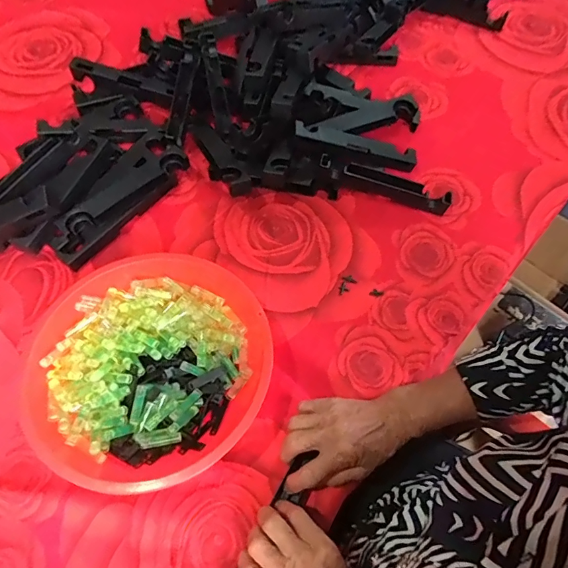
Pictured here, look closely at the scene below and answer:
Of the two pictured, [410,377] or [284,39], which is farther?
[284,39]

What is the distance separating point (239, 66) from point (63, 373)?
25.35 inches

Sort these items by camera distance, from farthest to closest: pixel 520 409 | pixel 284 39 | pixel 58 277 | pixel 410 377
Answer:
pixel 284 39
pixel 58 277
pixel 410 377
pixel 520 409

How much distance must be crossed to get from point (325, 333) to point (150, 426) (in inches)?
8.97

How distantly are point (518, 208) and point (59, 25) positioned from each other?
940 mm

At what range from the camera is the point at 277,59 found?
0.762 meters

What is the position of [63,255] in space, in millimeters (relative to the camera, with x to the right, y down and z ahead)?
(-295, -37, 603)

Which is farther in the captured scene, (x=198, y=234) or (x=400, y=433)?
(x=198, y=234)

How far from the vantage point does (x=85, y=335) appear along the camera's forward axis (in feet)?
1.636

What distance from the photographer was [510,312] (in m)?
0.921

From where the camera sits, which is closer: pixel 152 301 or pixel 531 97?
pixel 152 301

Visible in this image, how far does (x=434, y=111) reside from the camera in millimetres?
776

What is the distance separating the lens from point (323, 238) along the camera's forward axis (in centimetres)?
63.4

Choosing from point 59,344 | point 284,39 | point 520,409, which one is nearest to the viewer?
point 520,409

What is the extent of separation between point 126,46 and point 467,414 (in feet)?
2.881

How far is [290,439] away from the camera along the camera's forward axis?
435mm

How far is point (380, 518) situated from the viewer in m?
0.475

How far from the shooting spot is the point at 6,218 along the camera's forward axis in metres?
0.575

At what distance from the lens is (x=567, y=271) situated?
1.106 m

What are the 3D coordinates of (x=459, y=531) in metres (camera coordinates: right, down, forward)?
(0.118, 0.165, 0.287)

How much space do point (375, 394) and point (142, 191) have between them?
1.382ft

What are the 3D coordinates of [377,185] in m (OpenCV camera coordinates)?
(0.137, -0.142, 0.639)

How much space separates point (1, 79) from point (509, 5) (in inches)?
39.22
